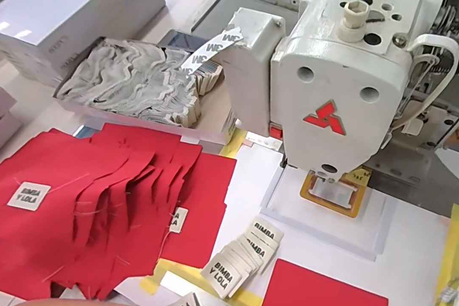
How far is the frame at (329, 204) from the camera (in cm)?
41.7
